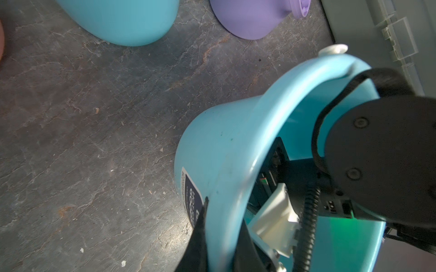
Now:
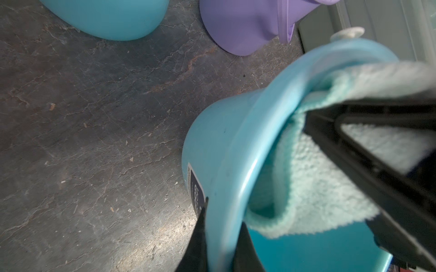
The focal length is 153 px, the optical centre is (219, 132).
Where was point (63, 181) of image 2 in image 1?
[111, 170]
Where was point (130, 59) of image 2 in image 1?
[151, 61]
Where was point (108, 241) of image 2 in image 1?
[150, 218]
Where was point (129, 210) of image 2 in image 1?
[164, 192]
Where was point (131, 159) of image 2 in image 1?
[161, 149]
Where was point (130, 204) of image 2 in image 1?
[164, 187]
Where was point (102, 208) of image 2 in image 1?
[142, 191]
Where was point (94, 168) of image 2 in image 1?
[133, 159]
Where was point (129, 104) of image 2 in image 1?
[155, 101]
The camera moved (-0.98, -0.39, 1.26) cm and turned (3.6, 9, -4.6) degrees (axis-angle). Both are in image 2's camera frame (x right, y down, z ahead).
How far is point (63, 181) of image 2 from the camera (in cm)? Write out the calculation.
In image 1: (111, 170)
Lens distortion: small
With the camera's turn undone = (111, 170) rotated by (-3.6, -9, 4.6) degrees = (64, 175)
Shift in y = 175 - 181 = -6 px, too small to triangulate
Depth: about 19.0 cm
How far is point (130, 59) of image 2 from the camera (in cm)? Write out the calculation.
In image 1: (151, 61)
Lens distortion: small, but non-square pixels can throw off triangulation
Depth: about 24.0 cm
